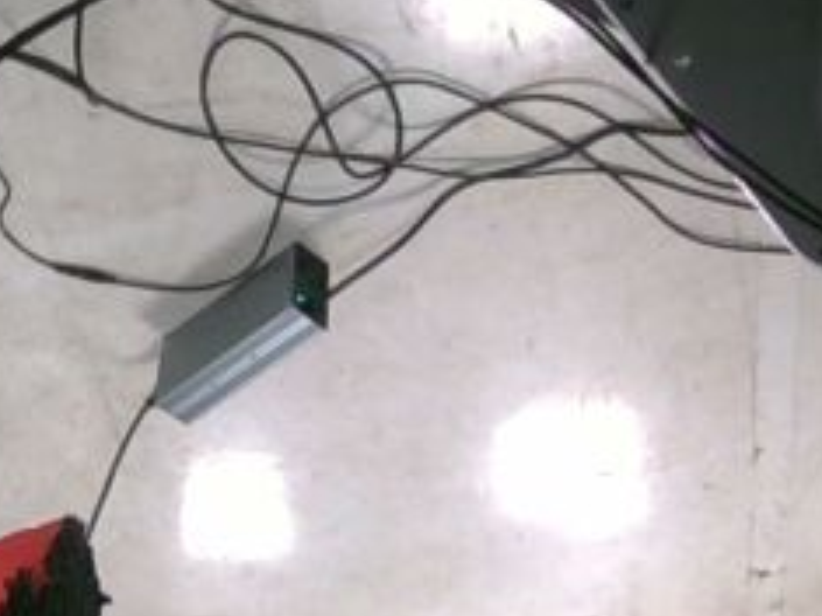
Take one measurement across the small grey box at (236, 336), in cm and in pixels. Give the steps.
Actual span ≈ 22.7 cm
Edges: (154, 395), (325, 275)
Apparent span = √((325 - 154)² + (395 - 275)²) = 209 px
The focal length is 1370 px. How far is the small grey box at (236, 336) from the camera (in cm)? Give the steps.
Depth = focal length × actual span / apparent span = 1370 × 22.7 / 209 = 148.8 cm
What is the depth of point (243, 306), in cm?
142.2
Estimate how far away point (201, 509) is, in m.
1.74
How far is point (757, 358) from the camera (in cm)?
159.3
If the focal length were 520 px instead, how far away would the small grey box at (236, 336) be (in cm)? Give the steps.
Depth = focal length × actual span / apparent span = 520 × 22.7 / 209 = 56.5 cm
